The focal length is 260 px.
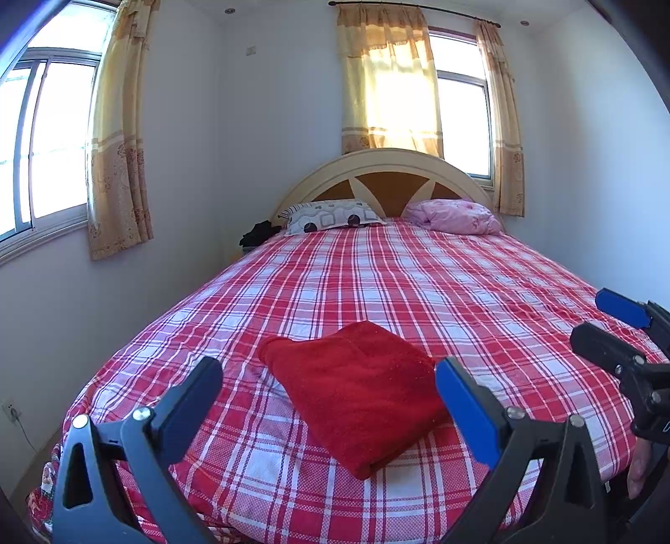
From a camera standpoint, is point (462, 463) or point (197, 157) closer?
point (462, 463)

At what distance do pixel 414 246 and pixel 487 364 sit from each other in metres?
0.822

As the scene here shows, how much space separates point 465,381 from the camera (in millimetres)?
84

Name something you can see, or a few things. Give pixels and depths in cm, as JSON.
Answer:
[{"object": "headboard", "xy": [385, 168], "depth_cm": 174.5}, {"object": "patterned pillow", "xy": [331, 216], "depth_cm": 149.3}, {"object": "red fleece garment", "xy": [356, 389], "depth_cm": 30.0}, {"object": "red plaid bed", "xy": [419, 276], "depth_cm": 77.3}]

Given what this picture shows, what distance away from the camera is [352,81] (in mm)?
1518

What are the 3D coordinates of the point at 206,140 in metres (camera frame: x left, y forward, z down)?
(1.006, 1.703, -1.200)

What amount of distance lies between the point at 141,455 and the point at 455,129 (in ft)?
7.646

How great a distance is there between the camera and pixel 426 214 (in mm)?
1476

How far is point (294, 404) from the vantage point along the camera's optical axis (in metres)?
0.299

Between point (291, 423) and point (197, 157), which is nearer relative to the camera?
point (291, 423)

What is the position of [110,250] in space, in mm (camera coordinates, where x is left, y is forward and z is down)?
(1084, 927, -173)

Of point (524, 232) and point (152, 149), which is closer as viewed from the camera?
point (152, 149)

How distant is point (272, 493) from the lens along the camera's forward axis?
0.211 m

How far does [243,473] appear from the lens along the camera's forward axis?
0.231 metres

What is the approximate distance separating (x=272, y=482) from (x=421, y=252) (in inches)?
39.32

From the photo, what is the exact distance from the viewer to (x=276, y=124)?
5.843ft

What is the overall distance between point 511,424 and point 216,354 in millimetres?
475

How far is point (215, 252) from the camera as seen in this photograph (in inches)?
79.76
